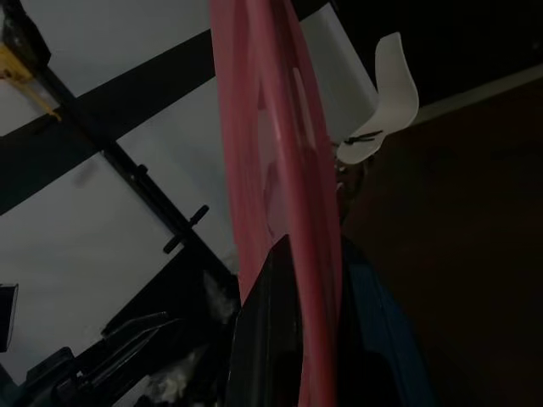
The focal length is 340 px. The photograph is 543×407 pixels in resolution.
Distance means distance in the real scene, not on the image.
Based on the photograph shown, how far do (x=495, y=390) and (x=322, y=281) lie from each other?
0.445ft

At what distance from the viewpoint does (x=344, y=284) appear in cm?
7.6

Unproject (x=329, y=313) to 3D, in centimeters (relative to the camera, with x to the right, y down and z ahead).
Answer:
(1.2, 2.3, 6.9)

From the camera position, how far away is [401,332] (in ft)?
0.219

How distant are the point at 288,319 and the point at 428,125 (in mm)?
472

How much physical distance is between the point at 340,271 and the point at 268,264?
0.055 ft

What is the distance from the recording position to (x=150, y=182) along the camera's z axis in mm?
1243

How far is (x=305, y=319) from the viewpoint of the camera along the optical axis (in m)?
0.068

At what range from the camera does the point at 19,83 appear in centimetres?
113.5

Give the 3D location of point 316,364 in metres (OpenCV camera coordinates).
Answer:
(0.009, 0.032, 0.067)

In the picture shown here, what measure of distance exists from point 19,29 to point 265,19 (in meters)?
1.238

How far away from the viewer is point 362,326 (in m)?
0.067

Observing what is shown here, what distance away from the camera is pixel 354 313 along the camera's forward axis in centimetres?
7.0

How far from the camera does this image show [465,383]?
0.158 m

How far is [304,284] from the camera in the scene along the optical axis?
0.223 ft

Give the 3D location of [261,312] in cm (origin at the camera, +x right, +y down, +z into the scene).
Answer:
(-0.2, 2.3, 7.0)

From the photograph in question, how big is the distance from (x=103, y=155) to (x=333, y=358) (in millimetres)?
1291
